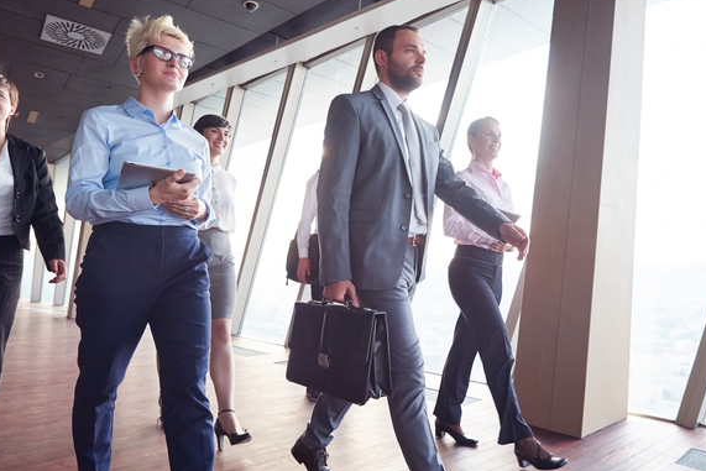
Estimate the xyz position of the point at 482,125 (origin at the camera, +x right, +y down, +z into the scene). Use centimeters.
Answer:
(70, -58, 291)

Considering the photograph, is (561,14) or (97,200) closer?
(97,200)

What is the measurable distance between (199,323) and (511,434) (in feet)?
4.96

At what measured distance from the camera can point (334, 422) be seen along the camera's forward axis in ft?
7.07

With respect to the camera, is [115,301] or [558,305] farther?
[558,305]

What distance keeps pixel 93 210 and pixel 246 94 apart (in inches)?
303

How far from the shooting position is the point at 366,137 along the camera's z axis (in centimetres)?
173

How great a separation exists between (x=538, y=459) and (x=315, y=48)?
5.80 meters

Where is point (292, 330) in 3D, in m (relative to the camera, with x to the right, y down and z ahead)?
(-0.18, 0.29, 1.71)

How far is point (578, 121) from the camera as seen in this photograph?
3.28 meters

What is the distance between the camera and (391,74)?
6.09ft

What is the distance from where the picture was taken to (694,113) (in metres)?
3.52

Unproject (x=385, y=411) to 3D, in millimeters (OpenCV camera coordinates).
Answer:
(206, 1072, 3394)

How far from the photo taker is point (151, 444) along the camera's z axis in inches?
103

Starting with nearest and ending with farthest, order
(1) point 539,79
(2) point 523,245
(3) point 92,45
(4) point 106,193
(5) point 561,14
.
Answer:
(4) point 106,193 < (2) point 523,245 < (5) point 561,14 < (1) point 539,79 < (3) point 92,45

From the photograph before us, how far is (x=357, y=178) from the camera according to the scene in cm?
175

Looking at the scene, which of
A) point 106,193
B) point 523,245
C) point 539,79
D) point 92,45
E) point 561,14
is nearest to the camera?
point 106,193

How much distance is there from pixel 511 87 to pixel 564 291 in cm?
240

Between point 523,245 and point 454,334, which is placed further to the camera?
point 454,334

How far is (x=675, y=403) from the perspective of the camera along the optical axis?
131 inches

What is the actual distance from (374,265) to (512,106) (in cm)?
360

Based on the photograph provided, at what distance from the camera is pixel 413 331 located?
1707 mm

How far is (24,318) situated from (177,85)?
9101 millimetres
